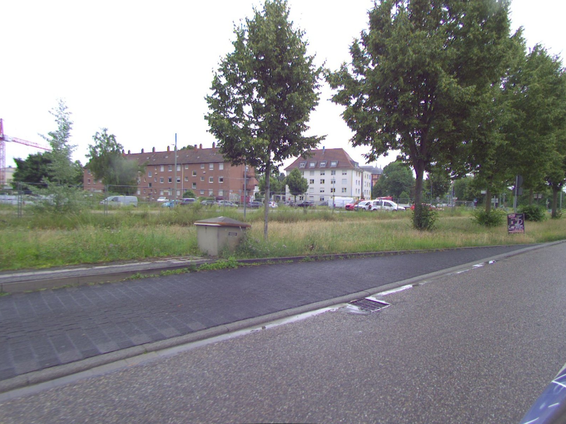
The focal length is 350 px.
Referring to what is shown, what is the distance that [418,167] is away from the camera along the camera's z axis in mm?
17457

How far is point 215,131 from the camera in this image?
10.0m

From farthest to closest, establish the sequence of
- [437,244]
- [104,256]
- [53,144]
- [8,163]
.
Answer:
[8,163], [53,144], [437,244], [104,256]

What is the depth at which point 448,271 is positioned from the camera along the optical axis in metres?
8.32

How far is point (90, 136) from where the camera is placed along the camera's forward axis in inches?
2366

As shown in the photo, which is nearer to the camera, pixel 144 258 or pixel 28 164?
pixel 144 258

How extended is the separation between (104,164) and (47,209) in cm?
4949

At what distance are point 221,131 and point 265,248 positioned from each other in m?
3.56

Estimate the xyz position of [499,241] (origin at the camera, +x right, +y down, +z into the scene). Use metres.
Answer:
(8.66, 1.13, 14.12)

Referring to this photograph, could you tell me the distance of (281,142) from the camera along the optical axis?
1158 centimetres

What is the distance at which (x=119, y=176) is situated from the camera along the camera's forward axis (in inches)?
2490

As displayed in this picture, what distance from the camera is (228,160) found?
1038 cm

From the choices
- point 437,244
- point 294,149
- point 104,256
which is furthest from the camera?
point 437,244

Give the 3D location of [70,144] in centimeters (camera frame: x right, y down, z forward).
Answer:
(-1042, -318, 1717)

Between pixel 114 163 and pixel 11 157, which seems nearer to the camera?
pixel 114 163

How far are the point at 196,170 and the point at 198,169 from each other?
710 millimetres

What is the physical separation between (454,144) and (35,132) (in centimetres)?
2126

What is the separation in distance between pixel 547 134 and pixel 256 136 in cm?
1865

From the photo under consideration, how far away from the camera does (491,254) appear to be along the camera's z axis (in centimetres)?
1095

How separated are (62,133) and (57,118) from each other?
761 millimetres

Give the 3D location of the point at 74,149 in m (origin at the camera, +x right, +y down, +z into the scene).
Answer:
(-10.30, -2.93, 17.20)

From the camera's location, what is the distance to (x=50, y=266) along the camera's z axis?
6.71 m

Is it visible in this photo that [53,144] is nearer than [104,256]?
No
